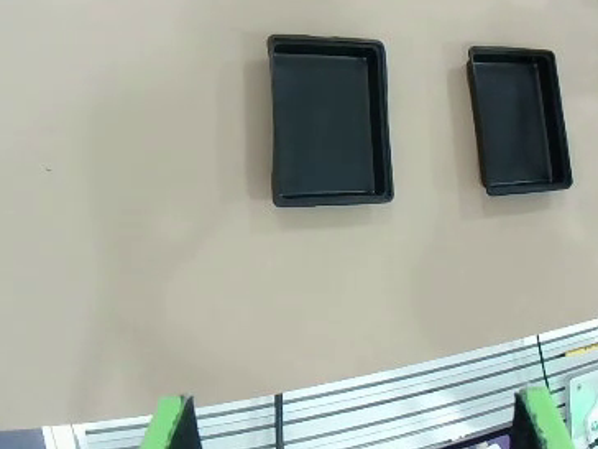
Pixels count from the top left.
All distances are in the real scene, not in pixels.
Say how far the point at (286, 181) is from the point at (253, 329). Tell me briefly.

~16.8 centimetres

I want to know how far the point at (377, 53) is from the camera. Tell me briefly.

Looks like 66.0 centimetres.

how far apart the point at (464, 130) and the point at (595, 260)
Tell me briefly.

~27.7 centimetres

